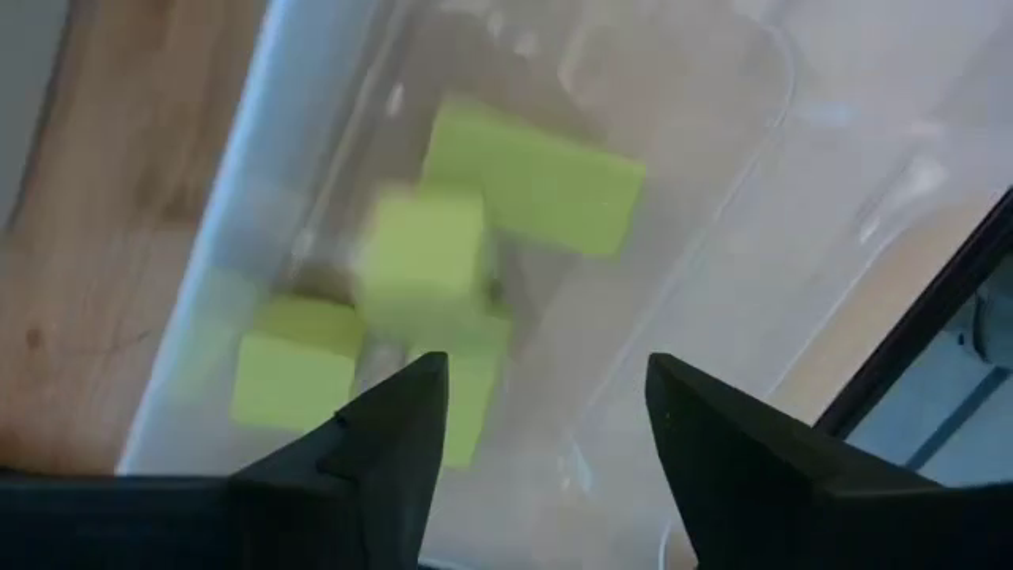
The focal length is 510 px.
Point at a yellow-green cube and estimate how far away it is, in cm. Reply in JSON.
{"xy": [301, 347], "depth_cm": 14.0}
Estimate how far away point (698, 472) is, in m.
0.085
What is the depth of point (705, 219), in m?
0.173
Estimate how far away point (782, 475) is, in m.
0.065
